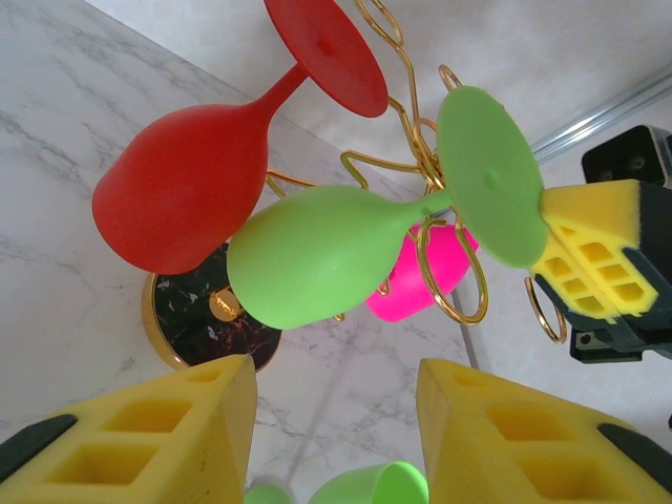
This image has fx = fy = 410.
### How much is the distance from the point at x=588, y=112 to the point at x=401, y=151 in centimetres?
36.2 centimeters

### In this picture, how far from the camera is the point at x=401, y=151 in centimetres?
81.5 centimeters

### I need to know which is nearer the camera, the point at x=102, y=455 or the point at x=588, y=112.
the point at x=102, y=455

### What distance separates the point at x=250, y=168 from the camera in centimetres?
21.5 centimeters

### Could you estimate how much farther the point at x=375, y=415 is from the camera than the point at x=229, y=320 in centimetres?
12.6 centimeters

